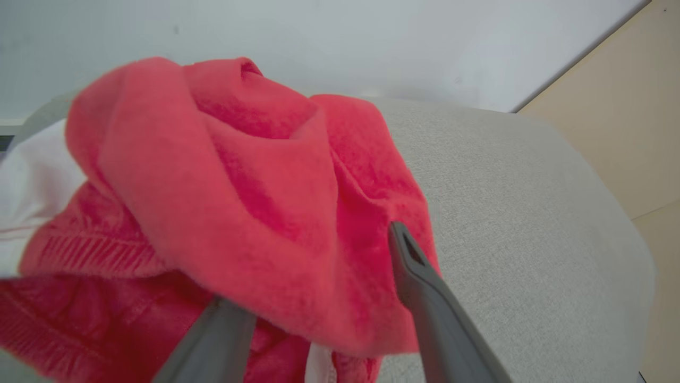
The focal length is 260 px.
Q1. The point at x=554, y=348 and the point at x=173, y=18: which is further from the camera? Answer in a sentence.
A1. The point at x=173, y=18 lies farther out.

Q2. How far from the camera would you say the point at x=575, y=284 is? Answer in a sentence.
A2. The camera is 26.0 centimeters from the point at x=575, y=284.

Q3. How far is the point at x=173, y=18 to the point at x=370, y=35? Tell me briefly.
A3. Looks like 31.8 centimeters.

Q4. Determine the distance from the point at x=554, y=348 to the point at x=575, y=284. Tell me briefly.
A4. Around 9.7 centimeters, point to point.

